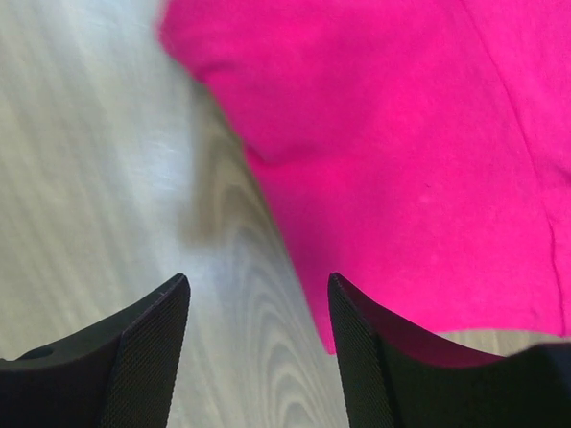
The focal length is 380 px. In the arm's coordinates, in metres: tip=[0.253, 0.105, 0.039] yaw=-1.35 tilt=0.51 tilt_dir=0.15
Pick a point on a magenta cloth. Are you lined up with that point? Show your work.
Magenta cloth: at (406, 127)
Going straight down, the gripper lands at: (255, 253)
Gap right in the picture ≈ 0.063 m
Gap up in the picture ≈ 0.057 m
Picture right, in the arm's axes = (cos(yaw), sin(yaw)) = (cos(-1.35), sin(-1.35)) = (0.219, -0.976)
Picture up, in the arm's axes = (-sin(yaw), cos(yaw)) = (0.976, 0.219)
Move = gap right × picture right + gap up × picture up = 0.063 × (0.219, -0.976) + 0.057 × (0.976, 0.219) = (0.069, -0.049) m
New position = tip + move = (0.253, 0.105) + (0.069, -0.049) = (0.322, 0.056) m
Distance to move = √(0.069² + (-0.049)²) = 0.085 m
Lined up (within 0.02 m)? 0.085 ≥ 0.02, so no
